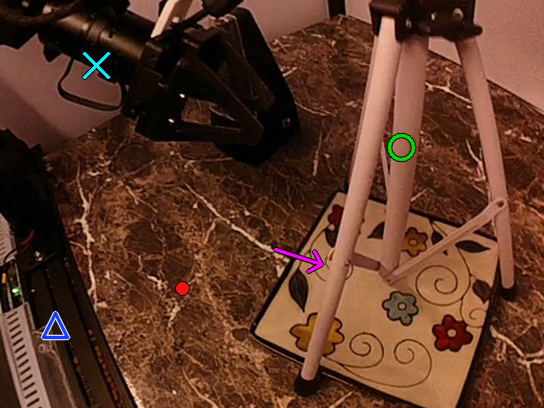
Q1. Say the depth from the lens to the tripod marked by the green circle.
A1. ~10.3 in.

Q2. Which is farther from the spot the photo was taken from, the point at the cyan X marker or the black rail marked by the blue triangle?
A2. The black rail marked by the blue triangle.

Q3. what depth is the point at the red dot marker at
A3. ~17.5 in.

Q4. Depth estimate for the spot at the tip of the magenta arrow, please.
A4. ~16.8 in.

